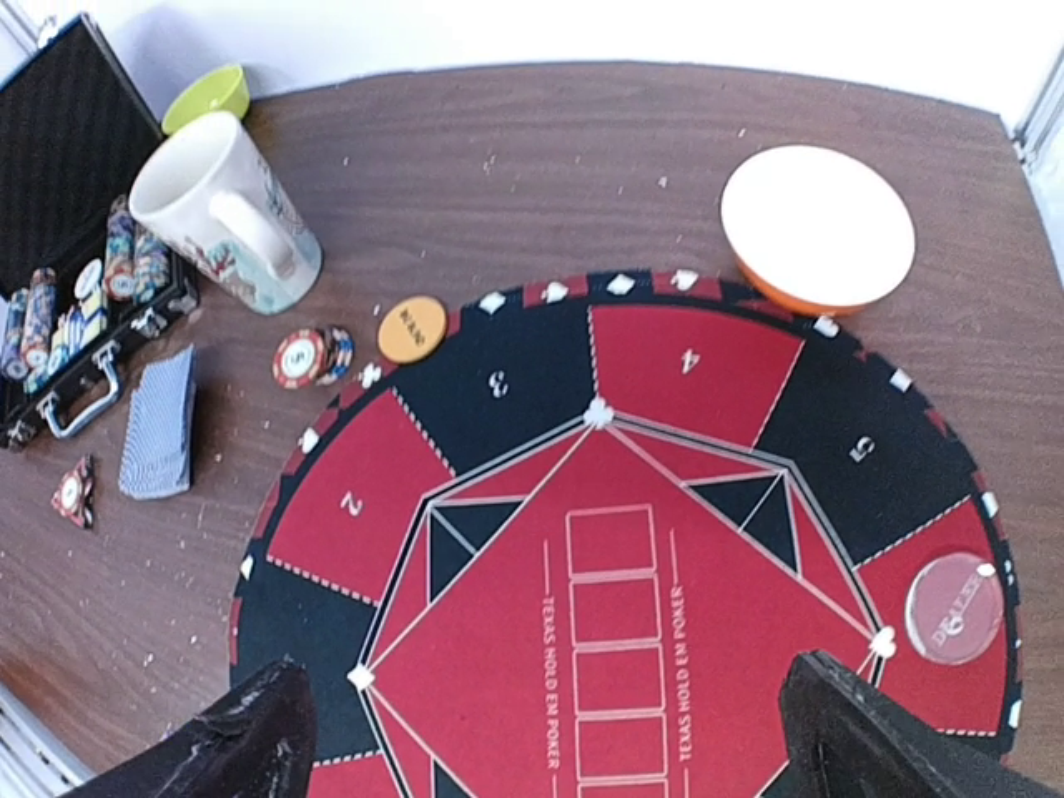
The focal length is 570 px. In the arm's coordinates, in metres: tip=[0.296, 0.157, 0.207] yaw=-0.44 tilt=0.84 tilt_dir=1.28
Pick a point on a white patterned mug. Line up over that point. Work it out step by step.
White patterned mug: at (208, 195)
Where the gripper would land: (612, 655)
Error right in the image: about -0.210 m
Error up in the image: about 0.238 m
Image right, in the arm's axes = (cos(yaw), sin(yaw)) = (cos(-0.44), sin(-0.44)) = (0.905, -0.426)
Image up, in the arm's axes = (-sin(yaw), cos(yaw)) = (0.426, 0.905)
Move = error right * image right + error up * image up = -0.210 * (0.905, -0.426) + 0.238 * (0.426, 0.905) = (-0.089, 0.305) m
Target = tip + move = (0.296, 0.157) + (-0.089, 0.305) = (0.207, 0.462) m
Distance to move = sqrt((-0.089)^2 + 0.305^2) = 0.318 m
Lined up before moving (within 0.02 m)? 0.318 >= 0.02, so no
